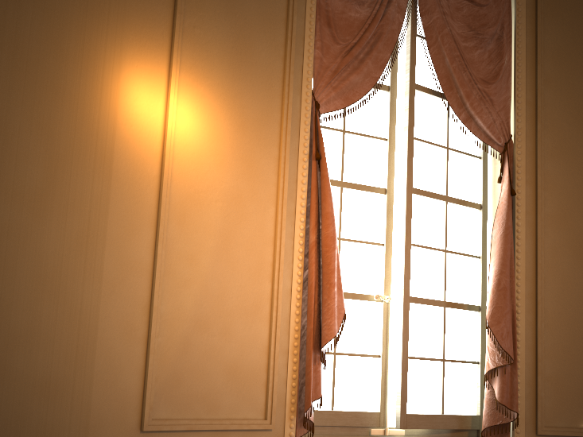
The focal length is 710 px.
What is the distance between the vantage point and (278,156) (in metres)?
3.51

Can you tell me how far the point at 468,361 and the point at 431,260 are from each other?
64cm

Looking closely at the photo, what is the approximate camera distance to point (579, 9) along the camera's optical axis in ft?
14.4

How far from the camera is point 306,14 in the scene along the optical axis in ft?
12.3

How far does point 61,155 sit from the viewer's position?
2660 mm

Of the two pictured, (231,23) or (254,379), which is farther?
(231,23)

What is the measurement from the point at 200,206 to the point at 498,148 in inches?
75.7

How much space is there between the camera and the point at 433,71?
413 cm

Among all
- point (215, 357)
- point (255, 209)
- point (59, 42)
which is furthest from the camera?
point (255, 209)

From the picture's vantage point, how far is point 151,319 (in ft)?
9.47

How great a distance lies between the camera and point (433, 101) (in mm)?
4216

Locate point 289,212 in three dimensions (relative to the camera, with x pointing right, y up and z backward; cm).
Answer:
(-1, 3, -350)

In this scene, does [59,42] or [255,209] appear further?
[255,209]

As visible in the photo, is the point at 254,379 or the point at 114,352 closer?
the point at 114,352

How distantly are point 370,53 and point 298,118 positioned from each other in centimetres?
61

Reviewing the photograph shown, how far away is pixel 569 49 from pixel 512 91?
1.44ft

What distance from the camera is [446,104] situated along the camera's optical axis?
14.0 ft

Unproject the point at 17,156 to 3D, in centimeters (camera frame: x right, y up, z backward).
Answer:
(-96, 22, -250)

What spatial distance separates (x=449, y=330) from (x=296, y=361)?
1.09 m

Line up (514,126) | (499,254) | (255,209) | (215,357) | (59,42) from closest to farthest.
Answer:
(59,42) < (215,357) < (255,209) < (499,254) < (514,126)

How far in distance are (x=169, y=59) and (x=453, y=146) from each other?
188cm

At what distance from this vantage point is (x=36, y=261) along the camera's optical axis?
2518 mm

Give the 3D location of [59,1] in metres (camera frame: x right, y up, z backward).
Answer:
(-0.87, 0.81, -2.73)
